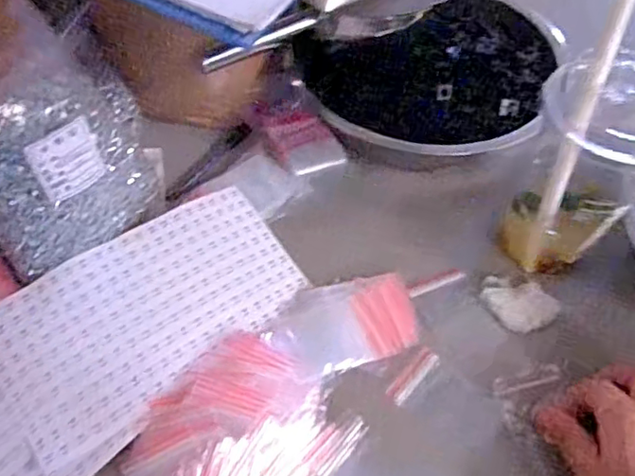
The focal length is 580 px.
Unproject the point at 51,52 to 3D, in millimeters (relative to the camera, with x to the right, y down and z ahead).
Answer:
(-208, -145, 429)

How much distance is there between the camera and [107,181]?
1.340 ft

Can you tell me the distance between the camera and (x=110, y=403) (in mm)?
379

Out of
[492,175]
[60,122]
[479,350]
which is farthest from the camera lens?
[492,175]

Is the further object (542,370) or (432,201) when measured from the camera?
(432,201)

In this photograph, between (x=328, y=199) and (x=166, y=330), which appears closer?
(x=166, y=330)

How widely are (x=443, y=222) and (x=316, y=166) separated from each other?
0.119 m

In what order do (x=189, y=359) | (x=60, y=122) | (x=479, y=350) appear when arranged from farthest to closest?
1. (x=479, y=350)
2. (x=189, y=359)
3. (x=60, y=122)

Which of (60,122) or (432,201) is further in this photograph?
(432,201)

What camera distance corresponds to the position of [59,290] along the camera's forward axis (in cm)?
40.2

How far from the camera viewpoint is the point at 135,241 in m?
0.434

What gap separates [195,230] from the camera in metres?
0.454

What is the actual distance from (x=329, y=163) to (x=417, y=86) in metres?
0.100

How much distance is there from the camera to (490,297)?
47.3 cm

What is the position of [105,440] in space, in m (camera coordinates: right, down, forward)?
(-0.139, 0.132, 0.372)

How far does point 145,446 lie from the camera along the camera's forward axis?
37.5 cm

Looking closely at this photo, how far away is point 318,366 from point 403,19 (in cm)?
30.5

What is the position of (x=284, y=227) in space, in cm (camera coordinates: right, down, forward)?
(-2.9, -0.9, 48.8)

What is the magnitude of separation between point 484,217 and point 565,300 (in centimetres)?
8.8

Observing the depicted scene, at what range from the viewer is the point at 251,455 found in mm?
377

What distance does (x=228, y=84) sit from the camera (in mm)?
537

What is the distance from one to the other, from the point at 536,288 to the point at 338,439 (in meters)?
0.200

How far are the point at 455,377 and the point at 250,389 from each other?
0.148 m
